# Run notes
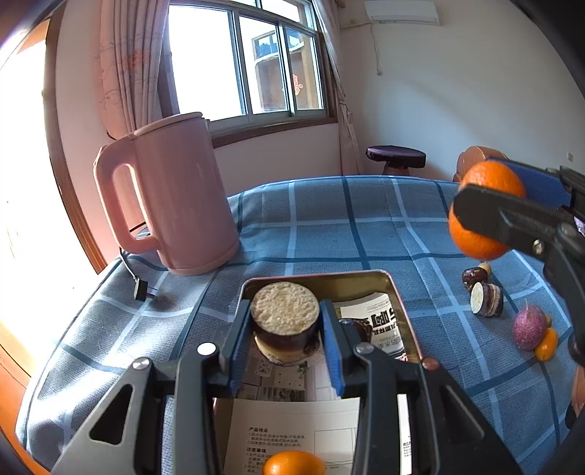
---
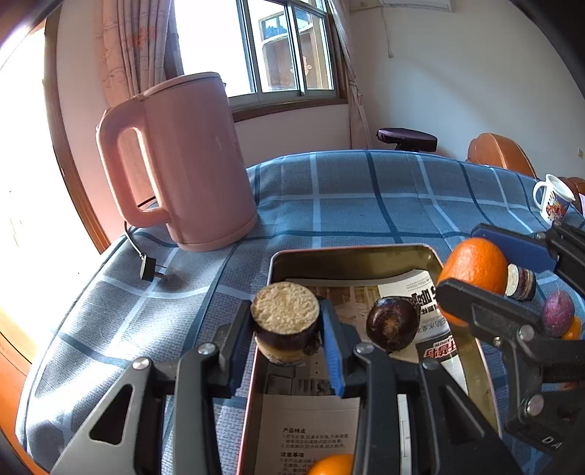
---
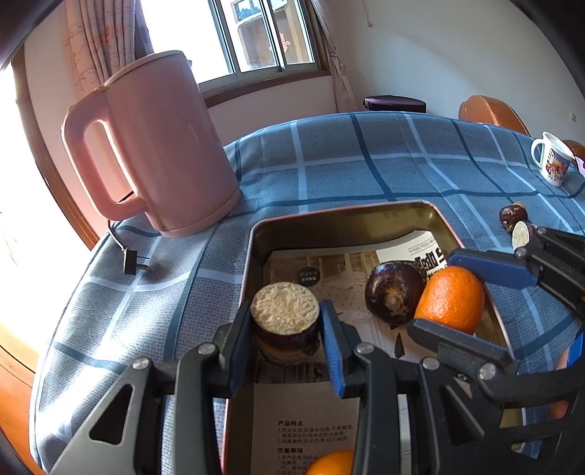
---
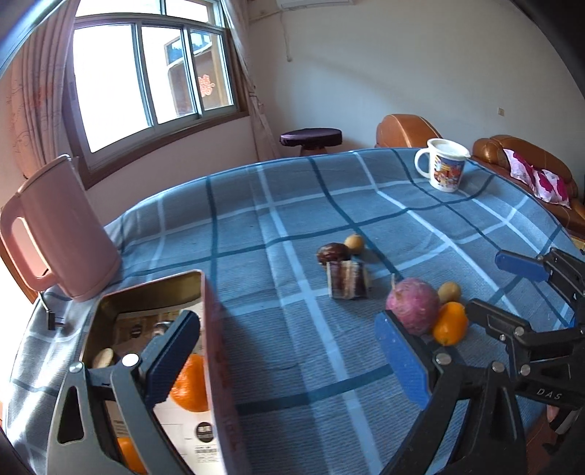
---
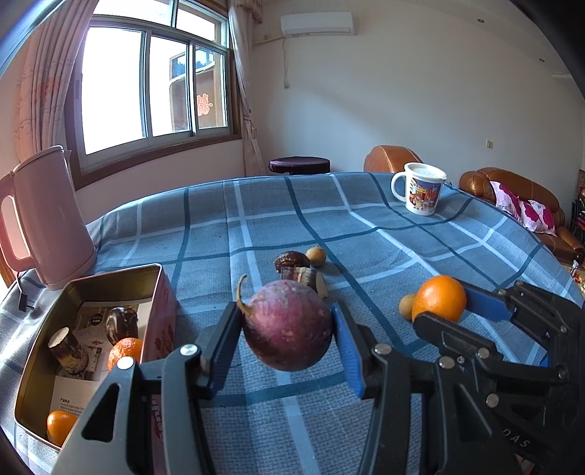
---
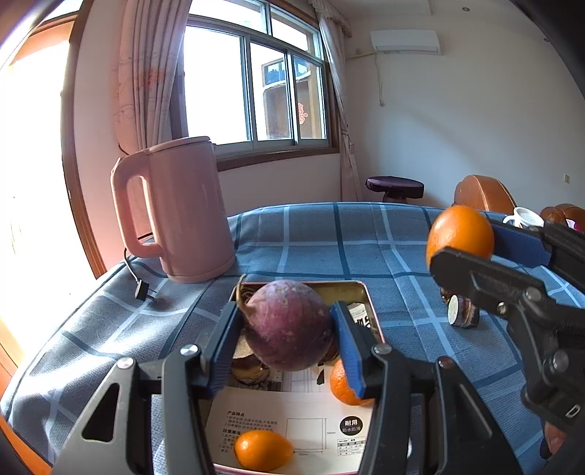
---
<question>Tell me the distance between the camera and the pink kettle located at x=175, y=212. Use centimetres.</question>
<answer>30.3 centimeters, roughly.</answer>
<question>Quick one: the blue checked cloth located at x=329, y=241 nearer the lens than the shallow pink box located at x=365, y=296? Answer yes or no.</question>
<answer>no</answer>
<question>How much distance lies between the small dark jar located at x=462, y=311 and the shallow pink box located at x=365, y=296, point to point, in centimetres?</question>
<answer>approx 12.6 centimeters</answer>
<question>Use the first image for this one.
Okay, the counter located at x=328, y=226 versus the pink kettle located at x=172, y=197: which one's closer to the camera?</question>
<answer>Looks like the pink kettle.</answer>
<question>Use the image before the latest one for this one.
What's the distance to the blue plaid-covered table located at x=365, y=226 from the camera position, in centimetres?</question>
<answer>Maybe 36.6 centimeters.</answer>
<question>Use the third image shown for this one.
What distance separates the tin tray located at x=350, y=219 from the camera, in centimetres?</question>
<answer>The tin tray located at x=350, y=219 sits about 17.0 centimeters away.</answer>
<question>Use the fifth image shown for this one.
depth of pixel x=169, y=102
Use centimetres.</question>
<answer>Somewhere near 124.9 centimeters.</answer>
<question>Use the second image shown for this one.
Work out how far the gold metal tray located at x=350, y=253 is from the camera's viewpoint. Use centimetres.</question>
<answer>Close to 19.3 centimeters.</answer>
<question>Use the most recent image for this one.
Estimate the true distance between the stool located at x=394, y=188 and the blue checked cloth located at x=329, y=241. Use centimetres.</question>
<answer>~176.4 centimeters</answer>
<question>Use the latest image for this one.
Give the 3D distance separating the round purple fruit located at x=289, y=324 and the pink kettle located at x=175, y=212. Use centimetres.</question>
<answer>About 28.0 centimeters, straight-line.</answer>
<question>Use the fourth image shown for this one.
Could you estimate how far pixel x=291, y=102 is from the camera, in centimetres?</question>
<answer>Depth: 212.1 centimeters.</answer>
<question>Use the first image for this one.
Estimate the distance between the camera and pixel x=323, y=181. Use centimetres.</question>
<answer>Looks like 42.0 centimeters.</answer>
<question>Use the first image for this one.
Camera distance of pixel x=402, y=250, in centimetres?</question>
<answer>30.6 centimeters, roughly.</answer>
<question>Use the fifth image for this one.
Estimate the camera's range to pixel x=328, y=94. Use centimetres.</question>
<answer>It's 199.3 centimeters away.</answer>
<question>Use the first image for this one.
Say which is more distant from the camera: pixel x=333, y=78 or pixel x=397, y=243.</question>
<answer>The more distant is pixel x=333, y=78.</answer>
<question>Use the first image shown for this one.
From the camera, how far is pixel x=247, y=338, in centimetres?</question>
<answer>About 9.6 centimeters from the camera.</answer>
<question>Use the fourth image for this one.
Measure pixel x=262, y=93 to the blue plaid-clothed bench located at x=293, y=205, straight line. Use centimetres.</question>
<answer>Approximately 244.0 centimeters.</answer>
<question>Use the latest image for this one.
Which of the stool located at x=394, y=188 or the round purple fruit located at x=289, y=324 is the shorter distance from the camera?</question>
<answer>The round purple fruit, it seems.</answer>
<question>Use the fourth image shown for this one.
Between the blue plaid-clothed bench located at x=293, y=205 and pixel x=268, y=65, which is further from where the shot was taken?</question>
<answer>It's pixel x=268, y=65.</answer>
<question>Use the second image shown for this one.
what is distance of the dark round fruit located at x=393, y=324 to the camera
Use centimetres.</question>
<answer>About 14.3 centimeters from the camera.</answer>
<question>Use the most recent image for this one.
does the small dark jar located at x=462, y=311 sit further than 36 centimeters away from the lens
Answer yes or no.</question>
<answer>no</answer>
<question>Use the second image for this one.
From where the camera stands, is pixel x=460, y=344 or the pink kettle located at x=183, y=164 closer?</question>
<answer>Pixel x=460, y=344.</answer>
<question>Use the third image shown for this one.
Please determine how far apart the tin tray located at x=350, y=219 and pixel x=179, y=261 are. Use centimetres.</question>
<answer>Around 18.7 centimeters, point to point.</answer>
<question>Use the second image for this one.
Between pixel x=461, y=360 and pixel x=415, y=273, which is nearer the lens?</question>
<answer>Pretty sure it's pixel x=461, y=360.</answer>
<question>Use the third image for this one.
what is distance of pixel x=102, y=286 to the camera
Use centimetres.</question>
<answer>Roughly 20.5 centimeters.</answer>
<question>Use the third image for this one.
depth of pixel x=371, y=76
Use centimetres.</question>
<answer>Roughly 173.6 centimeters.</answer>
